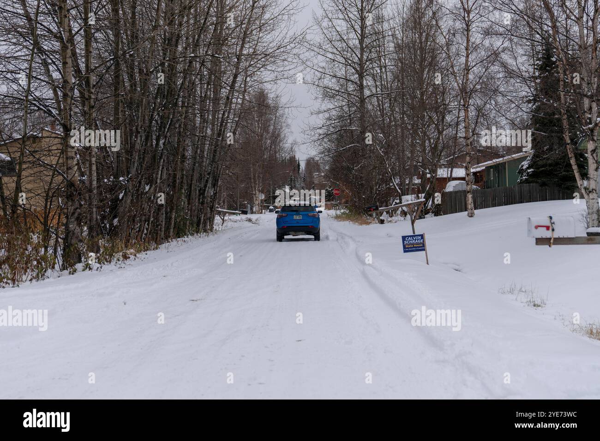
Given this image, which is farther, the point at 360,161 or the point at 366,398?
the point at 360,161

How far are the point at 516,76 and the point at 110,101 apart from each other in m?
10.9

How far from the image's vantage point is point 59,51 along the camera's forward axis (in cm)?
1060

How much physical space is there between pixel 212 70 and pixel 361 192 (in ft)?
66.7

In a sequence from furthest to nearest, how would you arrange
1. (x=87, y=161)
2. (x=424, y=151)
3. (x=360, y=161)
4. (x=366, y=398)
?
(x=360, y=161) → (x=424, y=151) → (x=87, y=161) → (x=366, y=398)

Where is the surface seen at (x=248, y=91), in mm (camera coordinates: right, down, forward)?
(-2318, -5769, 21125)

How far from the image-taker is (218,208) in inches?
1297

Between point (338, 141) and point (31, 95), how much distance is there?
26.1m

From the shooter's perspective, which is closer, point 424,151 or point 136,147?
point 136,147

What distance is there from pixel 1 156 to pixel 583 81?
55.5ft

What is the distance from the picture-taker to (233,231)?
28094 mm

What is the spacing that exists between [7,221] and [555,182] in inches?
1019

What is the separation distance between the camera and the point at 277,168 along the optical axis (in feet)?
238

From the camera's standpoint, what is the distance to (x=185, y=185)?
2088 centimetres

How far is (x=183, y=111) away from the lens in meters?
15.9

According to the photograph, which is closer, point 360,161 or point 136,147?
point 136,147

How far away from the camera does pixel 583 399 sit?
3699mm

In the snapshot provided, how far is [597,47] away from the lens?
38.9 ft

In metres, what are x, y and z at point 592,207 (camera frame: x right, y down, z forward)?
(7.22, -0.33, 11.69)

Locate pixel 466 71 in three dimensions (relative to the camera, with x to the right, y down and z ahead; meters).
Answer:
(7.02, -6.29, 19.91)

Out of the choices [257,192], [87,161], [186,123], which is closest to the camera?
[87,161]

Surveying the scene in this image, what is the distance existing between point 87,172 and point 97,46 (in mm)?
4601
